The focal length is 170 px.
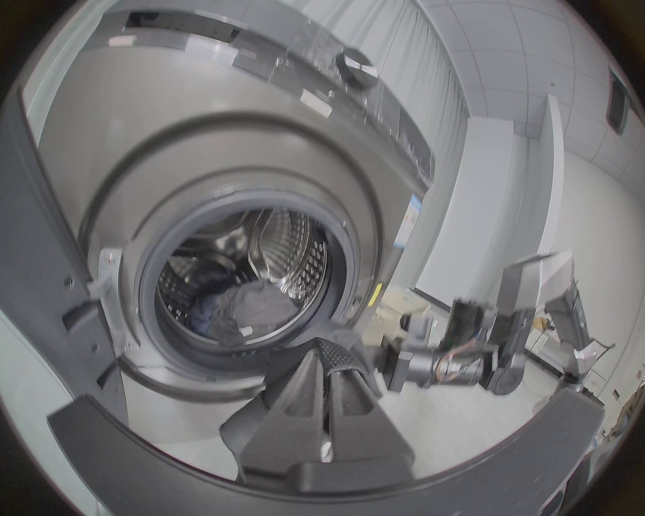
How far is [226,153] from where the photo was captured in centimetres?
12.9

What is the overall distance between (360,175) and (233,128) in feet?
0.535

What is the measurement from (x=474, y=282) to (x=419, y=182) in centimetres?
233.8

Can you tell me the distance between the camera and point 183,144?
0.340 feet

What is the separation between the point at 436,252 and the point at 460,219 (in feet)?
1.819

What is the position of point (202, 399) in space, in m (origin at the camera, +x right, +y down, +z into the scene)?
(-0.207, 0.246, 0.211)

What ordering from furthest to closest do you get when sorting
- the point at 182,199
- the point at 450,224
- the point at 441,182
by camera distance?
1. the point at 450,224
2. the point at 441,182
3. the point at 182,199

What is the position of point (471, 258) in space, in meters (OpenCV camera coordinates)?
(1.897, 0.005, 1.778)

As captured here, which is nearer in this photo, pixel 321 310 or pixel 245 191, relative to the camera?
pixel 245 191

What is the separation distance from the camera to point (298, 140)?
0.520 feet

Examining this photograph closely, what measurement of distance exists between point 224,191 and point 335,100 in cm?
15.0

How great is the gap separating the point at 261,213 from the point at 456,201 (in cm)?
251.7

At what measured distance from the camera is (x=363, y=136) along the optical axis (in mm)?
189

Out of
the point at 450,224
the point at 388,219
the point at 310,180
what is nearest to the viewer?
the point at 310,180

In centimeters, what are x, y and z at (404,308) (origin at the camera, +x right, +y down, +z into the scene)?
(50.1, 30.4, 97.5)

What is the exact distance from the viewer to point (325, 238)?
297 mm

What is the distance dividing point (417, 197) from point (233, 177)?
340mm

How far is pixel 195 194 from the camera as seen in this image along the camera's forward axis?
0.419ft

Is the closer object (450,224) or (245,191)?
(245,191)

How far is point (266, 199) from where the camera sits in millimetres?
162

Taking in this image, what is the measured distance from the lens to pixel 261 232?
463 mm

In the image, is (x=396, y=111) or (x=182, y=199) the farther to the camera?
(x=396, y=111)

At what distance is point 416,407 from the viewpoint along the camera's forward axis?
55.6cm
